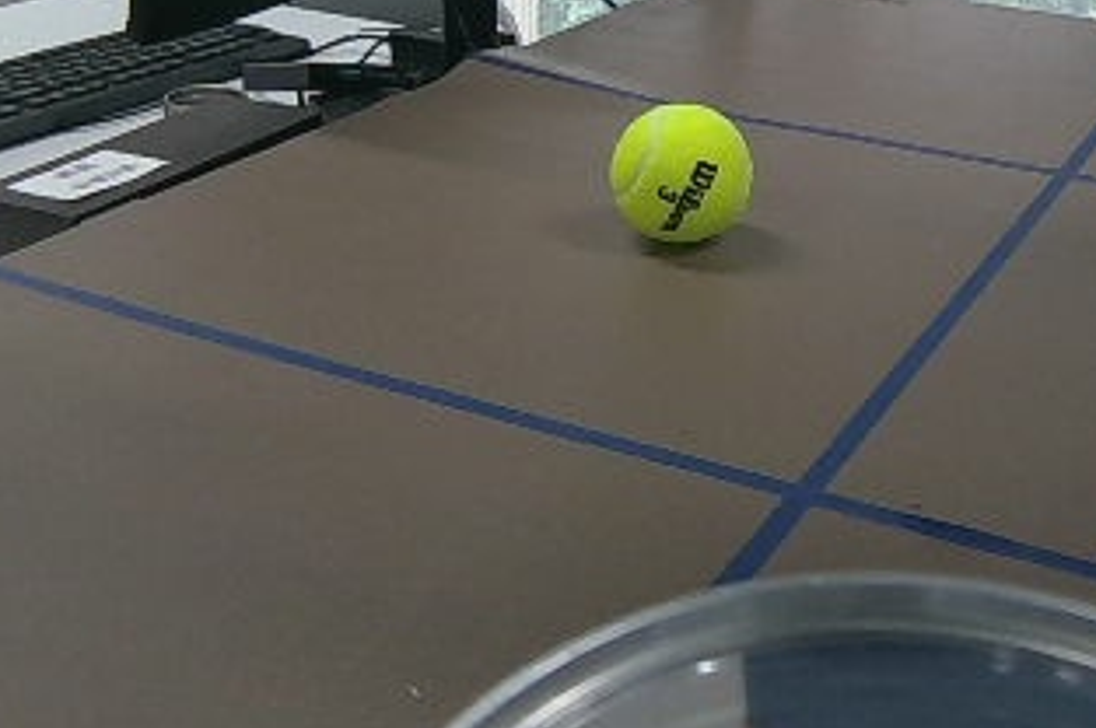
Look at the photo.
* **the yellow tennis ball width across:** 67 millimeters
* **distance camera to the yellow tennis ball:** 763 millimeters
